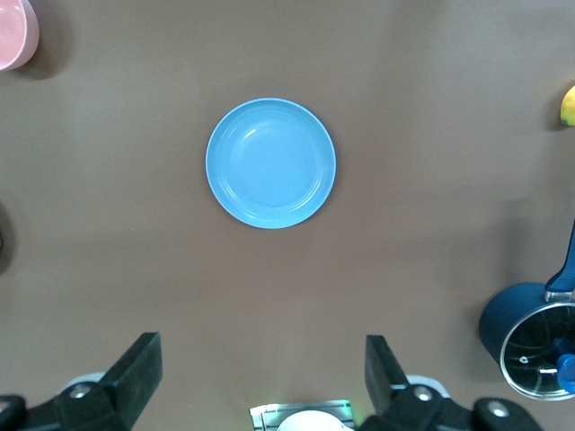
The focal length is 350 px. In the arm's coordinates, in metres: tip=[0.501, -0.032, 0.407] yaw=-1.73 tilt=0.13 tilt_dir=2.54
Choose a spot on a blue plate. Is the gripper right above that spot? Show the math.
Blue plate: pixel (270, 162)
Going straight down, the gripper lands at: (294, 194)
Gap right in the picture ~ -0.038 m
Gap up in the picture ~ 0.051 m
Picture right, in the arm's axes = (cos(yaw), sin(yaw)) = (cos(-1.73), sin(-1.73)) = (-0.159, -0.987)
Picture up, in the arm's axes = (-sin(yaw), cos(yaw)) = (0.987, -0.159)
Move = gap right * picture right + gap up * picture up = -0.038 * (-0.159, -0.987) + 0.051 * (0.987, -0.159) = (0.056, 0.029) m
New position = tip + move = (0.501, -0.032) + (0.056, 0.029) = (0.557, -0.003) m
Length of the move = sqrt(0.056**2 + 0.029**2) = 0.063 m
Lined up (within 0.02 m)? 0.063 >= 0.02, so no
